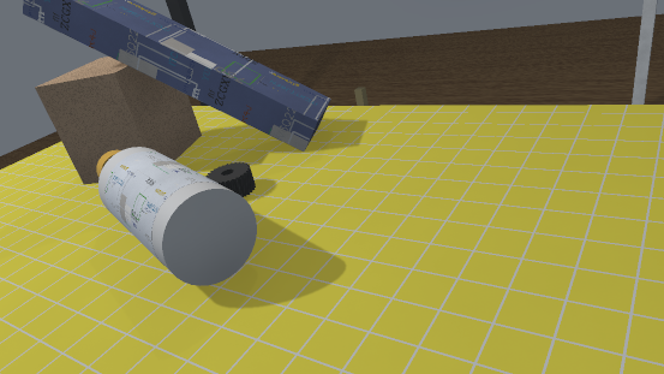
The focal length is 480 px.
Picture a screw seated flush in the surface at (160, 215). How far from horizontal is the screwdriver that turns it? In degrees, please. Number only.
48

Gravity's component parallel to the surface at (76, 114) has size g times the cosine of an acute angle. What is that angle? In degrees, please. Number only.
0

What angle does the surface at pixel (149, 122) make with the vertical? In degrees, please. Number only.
0

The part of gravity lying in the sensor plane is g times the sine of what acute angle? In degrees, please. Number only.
64

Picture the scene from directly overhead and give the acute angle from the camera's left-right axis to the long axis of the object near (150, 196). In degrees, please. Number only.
51

